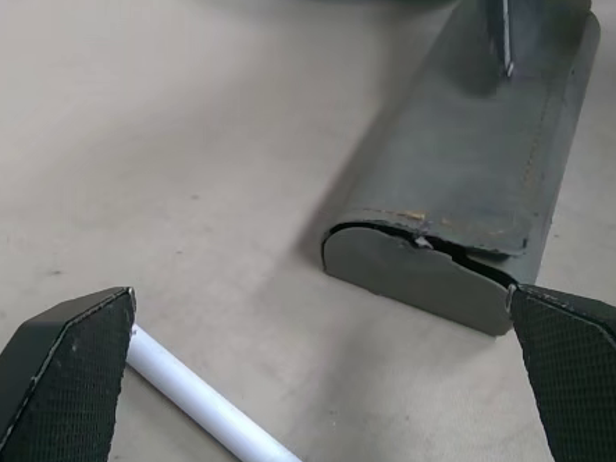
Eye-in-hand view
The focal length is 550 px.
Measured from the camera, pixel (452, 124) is 16 centimeters away.
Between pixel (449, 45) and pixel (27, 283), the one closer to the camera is pixel (27, 283).
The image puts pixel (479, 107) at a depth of 17 centimeters.
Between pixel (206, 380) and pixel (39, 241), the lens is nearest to pixel (206, 380).
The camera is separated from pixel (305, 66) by 23 centimeters.
